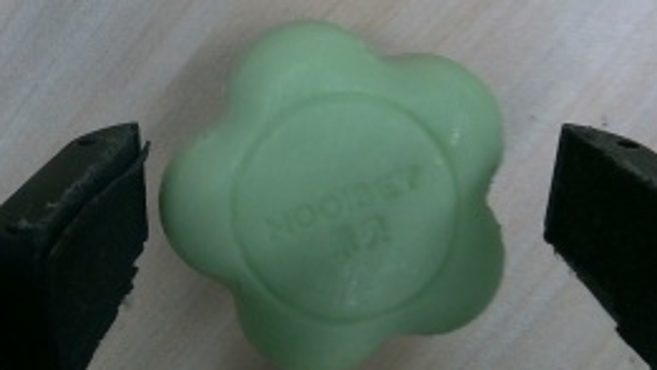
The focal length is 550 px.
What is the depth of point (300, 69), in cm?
9.5
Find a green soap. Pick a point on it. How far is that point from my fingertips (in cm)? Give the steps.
Where the fingertips would meet: pixel (346, 157), depth ~ 11.4 cm
Green soap: pixel (323, 207), depth ~ 9.3 cm
Ahead = object depth - fingertip depth = 9.3 - 11.4 = -2.1 cm
Right of the fingertips ~ -0.6 cm
Down from the fingertips ~ 0.7 cm
Distance = sqrt(ahead**2 + right**2 + down**2) = sqrt((-2.1)**2 + (-0.6)**2 + 0.7**2) = 2.3 cm
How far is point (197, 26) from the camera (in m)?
0.126
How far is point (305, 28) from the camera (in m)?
0.099
